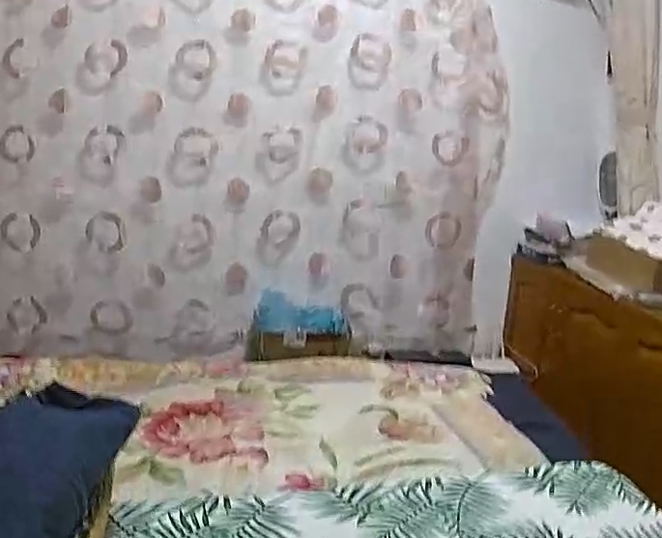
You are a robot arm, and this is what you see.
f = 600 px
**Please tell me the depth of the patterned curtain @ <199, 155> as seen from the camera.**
1.97 metres

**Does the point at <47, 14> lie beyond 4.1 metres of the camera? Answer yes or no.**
no

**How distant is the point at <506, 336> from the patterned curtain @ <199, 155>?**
1.33 metres

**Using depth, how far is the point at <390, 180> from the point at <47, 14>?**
1.34 metres

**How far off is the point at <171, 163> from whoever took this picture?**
1.96 metres

